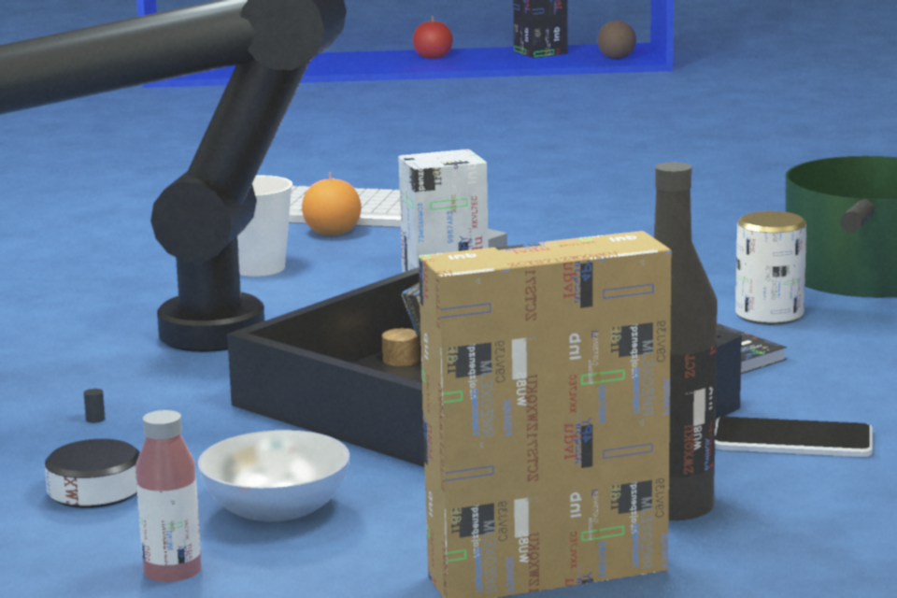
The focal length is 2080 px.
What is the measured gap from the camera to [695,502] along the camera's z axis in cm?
176.8

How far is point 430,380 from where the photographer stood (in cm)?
160.0

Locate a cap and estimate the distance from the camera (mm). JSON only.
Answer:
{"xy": [94, 405], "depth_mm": 2014}

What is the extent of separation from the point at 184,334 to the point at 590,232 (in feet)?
2.05

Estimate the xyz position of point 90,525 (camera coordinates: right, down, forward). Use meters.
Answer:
(-0.308, 0.195, 1.788)

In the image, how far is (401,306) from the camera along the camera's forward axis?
2202mm

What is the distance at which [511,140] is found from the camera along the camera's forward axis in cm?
308.6

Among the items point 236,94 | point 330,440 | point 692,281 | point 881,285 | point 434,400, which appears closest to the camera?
point 434,400

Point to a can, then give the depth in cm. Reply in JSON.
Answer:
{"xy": [92, 473], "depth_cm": 181.2}

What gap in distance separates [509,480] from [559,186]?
1.26 meters

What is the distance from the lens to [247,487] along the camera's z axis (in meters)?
1.74

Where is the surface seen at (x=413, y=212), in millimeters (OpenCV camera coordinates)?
(-39, -96, 2315)

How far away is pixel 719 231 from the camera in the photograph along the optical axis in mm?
2603

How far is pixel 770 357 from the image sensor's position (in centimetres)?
213.2

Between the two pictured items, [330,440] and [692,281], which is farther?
[330,440]

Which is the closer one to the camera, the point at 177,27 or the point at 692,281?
the point at 692,281

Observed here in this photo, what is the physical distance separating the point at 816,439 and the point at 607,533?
345mm

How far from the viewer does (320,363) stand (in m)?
1.95

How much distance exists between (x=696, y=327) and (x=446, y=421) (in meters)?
0.26
